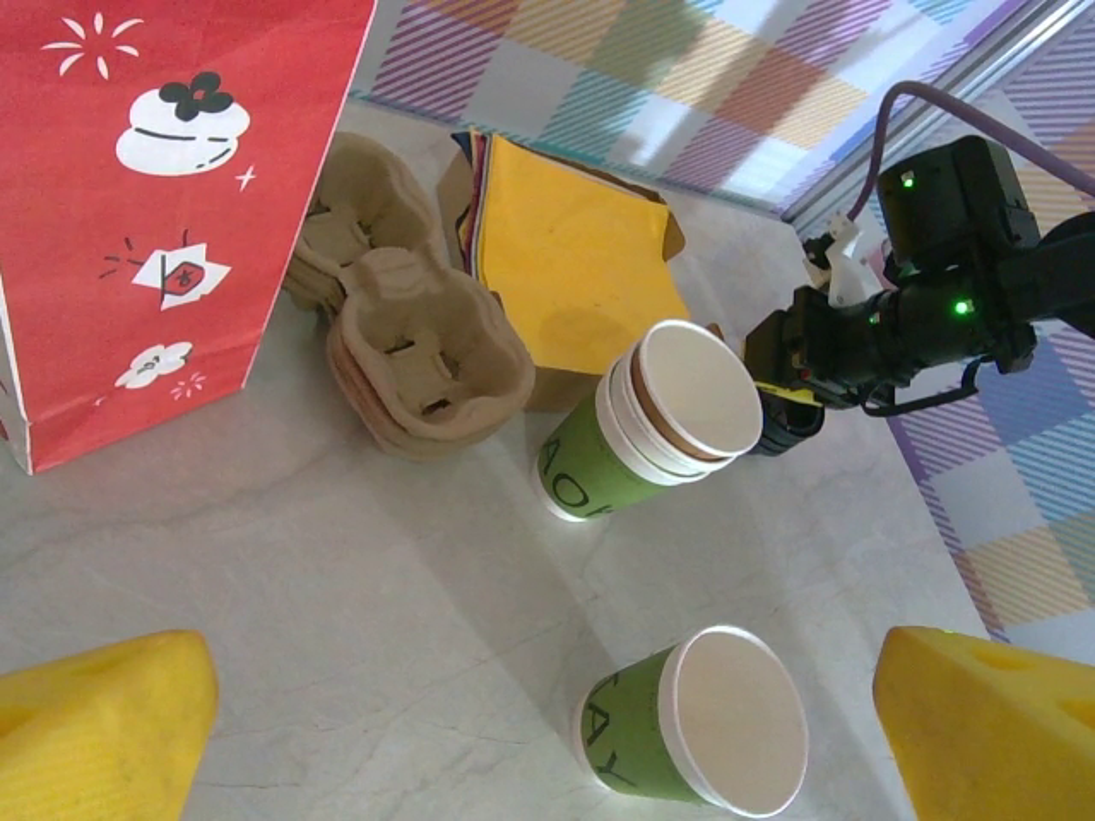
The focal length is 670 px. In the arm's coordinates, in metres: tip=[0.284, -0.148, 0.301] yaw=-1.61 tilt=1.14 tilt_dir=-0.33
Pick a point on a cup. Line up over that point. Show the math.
Cup: pixel (702, 722)
Spot straight below the gripper: (205, 807)
Error right in the picture ≈ 0.242 m
Error up in the picture ≈ 0.046 m
Picture right, in the arm's axes = (cos(yaw), sin(yaw)) = (cos(-1.61), sin(-1.61)) = (-0.039, -0.999)
Picture up, in the arm's axes = (-sin(yaw), cos(yaw)) = (0.999, -0.039)
Move = error right · picture right + error up · picture up = 0.242 · (-0.039, -0.999) + 0.046 · (0.999, -0.039) = (0.037, -0.244) m
New position = tip + move = (0.284, -0.148) + (0.037, -0.244) = (0.321, -0.392) m
Distance to move = √(0.037² + (-0.244)²) = 0.247 m
Lined up before the move (within 0.02 m)? 0.247 ≥ 0.02, so no
